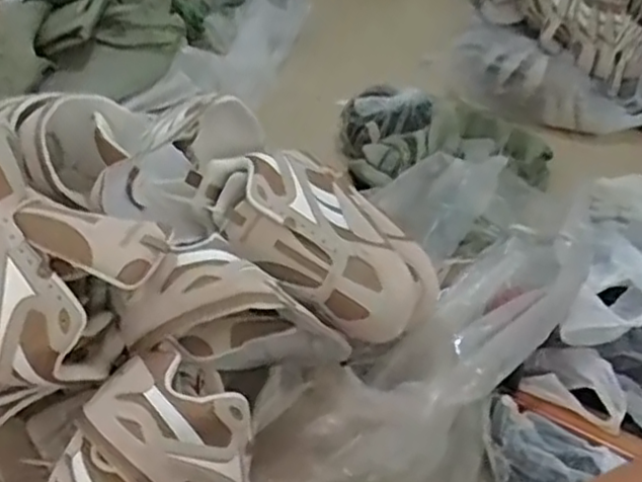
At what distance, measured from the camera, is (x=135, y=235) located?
580 millimetres

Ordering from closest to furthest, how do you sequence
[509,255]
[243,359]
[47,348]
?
[47,348] < [243,359] < [509,255]

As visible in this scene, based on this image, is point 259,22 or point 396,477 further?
point 259,22

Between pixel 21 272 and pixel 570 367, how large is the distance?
24.04 inches

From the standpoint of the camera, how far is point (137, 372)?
1.870 feet

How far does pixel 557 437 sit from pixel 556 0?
1040 mm

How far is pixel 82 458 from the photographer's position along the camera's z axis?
0.546 m

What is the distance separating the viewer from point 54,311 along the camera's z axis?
551mm

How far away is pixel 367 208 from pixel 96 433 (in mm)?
368

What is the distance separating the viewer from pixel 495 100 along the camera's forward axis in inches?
57.70

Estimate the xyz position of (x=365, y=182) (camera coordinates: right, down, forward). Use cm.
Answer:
(7.8, -10.4, 120.1)

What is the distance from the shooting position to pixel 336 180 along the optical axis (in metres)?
0.750

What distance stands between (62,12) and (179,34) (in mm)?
216

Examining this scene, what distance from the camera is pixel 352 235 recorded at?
724mm

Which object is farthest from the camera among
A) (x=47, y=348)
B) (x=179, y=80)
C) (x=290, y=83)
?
(x=290, y=83)

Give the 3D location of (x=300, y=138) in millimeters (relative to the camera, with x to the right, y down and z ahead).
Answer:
(-48, -237, 1559)

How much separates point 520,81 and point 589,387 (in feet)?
2.764

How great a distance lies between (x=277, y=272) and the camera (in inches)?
27.95

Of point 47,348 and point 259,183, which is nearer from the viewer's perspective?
point 47,348

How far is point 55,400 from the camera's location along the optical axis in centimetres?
68.0

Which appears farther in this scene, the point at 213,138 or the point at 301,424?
the point at 213,138

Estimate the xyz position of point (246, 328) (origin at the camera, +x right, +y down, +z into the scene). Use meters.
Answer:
(-0.073, 0.086, 0.662)

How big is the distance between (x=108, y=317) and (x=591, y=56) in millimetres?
1234
